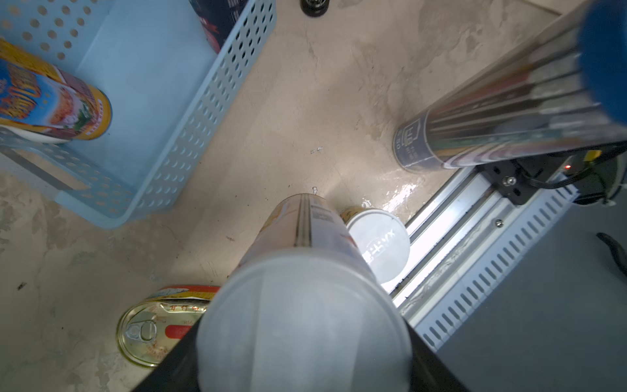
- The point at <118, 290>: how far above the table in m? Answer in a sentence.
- The point at <118, 290> is 0.000 metres above the table.
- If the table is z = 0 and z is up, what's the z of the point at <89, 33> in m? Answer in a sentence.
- Relative to the table, the height of the point at <89, 33> is 0.015 metres.
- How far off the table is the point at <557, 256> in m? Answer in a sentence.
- The point at <557, 256> is 0.018 metres above the table.
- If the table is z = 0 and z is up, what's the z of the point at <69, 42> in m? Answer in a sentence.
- The point at <69, 42> is 0.029 metres above the table.
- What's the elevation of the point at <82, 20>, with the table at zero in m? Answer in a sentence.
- The point at <82, 20> is 0.028 metres above the table.
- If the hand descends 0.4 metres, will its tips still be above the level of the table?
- no
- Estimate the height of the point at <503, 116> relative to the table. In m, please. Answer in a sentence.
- Measured up from the table, the point at <503, 116> is at 0.144 metres.
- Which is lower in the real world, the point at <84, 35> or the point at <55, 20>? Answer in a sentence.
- The one that's lower is the point at <84, 35>.
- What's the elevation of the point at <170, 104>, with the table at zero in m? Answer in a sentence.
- Measured up from the table, the point at <170, 104> is at 0.000 metres.
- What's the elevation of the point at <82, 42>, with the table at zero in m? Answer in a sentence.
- The point at <82, 42> is 0.018 metres above the table.
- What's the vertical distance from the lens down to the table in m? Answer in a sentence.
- The lens's height over the table is 0.273 metres.
